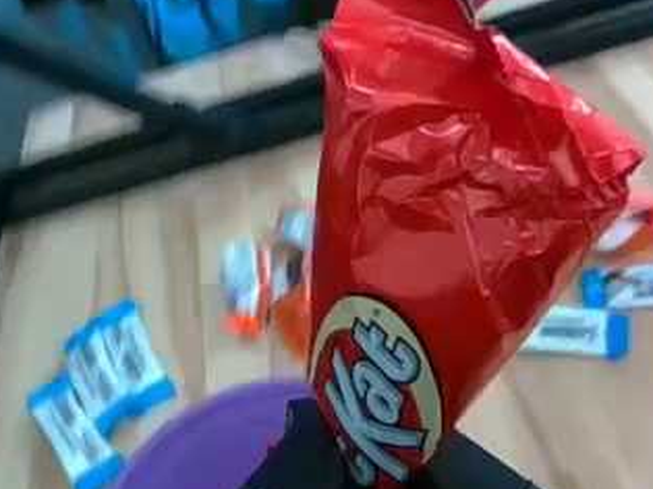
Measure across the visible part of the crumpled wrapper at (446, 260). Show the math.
Physical size ~ 3.0 cm
Edge pixels: (311, 253), (578, 267)
Size in the image = sqrt((578 - 311)**2 + (267 - 253)**2) = 267 px
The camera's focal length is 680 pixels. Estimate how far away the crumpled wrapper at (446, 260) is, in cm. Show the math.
Depth = focal length * physical size / size in the image = 680 * 3.0 / 267 = 7.6 cm
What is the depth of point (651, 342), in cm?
38.8
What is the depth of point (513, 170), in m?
0.067
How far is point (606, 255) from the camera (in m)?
0.429
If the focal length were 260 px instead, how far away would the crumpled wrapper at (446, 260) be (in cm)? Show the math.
Depth = focal length * physical size / size in the image = 260 * 3.0 / 267 = 2.9 cm
